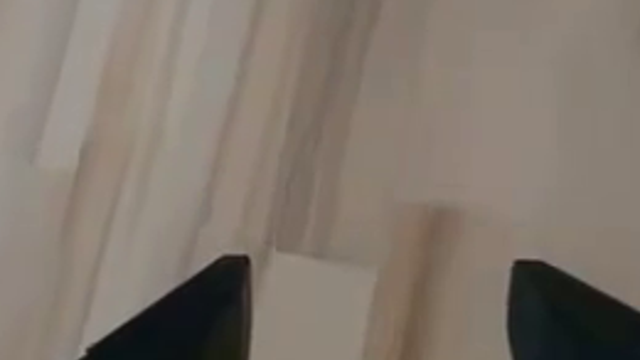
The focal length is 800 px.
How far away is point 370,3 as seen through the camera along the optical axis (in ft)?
1.00

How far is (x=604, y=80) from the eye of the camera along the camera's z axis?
0.875 feet

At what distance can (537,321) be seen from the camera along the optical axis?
9.5cm

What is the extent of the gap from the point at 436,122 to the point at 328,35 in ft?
0.19

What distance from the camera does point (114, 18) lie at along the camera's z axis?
348 millimetres

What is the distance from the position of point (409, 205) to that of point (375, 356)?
53 mm

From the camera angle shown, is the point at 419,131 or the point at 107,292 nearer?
the point at 419,131

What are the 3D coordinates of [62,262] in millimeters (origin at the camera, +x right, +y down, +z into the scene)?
(-105, 34, 327)

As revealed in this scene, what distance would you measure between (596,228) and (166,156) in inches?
6.53

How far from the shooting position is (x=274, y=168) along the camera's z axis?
0.994ft

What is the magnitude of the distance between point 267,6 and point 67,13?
0.10 m

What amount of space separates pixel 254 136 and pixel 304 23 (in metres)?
0.05

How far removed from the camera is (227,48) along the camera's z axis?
323 mm

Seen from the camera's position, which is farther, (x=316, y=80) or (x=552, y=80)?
(x=316, y=80)

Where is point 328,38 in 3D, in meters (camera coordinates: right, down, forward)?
(0.003, -0.055, 0.308)

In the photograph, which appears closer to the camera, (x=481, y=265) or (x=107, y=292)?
(x=481, y=265)

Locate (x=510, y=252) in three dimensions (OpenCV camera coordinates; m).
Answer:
(0.063, 0.024, 0.264)

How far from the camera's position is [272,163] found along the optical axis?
0.996 feet

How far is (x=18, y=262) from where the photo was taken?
1.096 ft

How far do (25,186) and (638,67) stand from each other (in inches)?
9.80

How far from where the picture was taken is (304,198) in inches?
11.63
